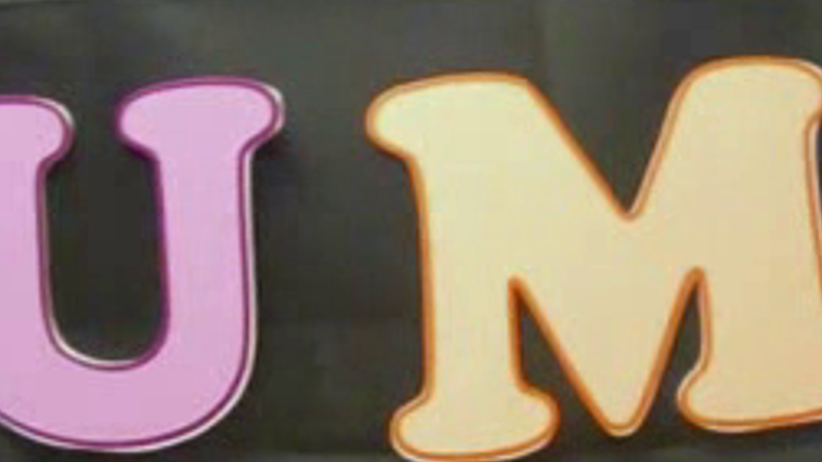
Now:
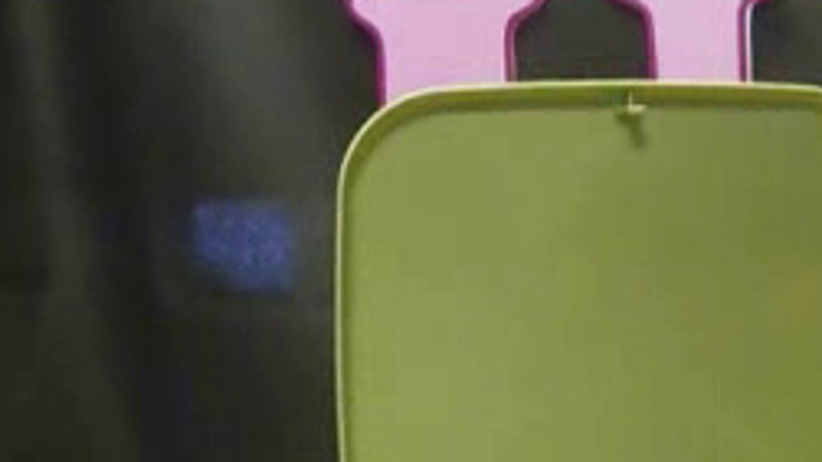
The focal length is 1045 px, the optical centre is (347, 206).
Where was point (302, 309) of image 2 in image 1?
out of view
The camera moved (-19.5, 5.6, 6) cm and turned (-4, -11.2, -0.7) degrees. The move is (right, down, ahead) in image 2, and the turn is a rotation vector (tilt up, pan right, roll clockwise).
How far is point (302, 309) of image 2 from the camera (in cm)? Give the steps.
Match in image 1: out of view, so can't triangulate
Depth ≈ 77.7 cm
